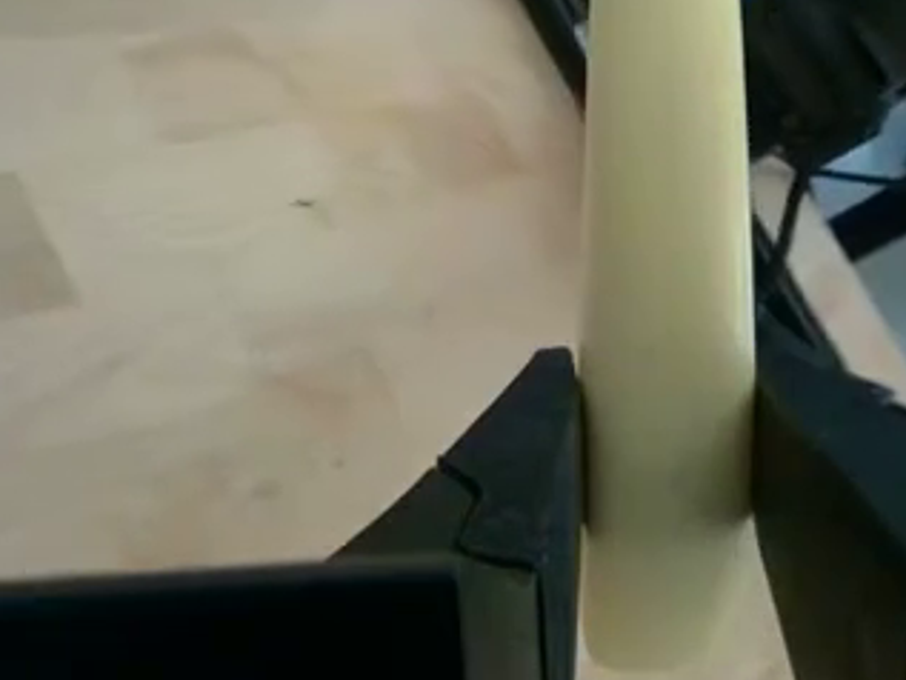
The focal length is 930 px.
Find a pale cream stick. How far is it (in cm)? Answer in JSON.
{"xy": [667, 304], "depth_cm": 9.2}
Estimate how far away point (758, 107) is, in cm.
47.7
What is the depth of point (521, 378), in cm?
9.8
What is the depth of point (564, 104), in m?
0.501
